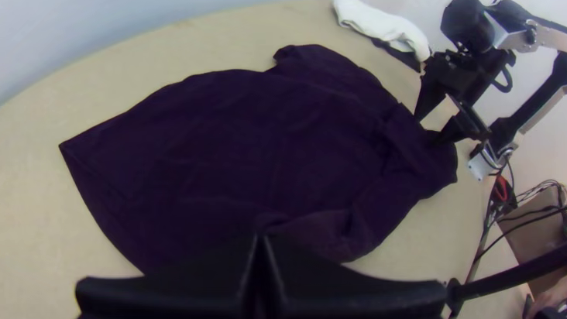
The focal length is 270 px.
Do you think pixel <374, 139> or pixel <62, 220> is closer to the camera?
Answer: Pixel <62, 220>.
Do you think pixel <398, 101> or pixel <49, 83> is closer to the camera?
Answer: Pixel <49, 83>.
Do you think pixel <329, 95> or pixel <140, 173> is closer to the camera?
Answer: Pixel <140, 173>.
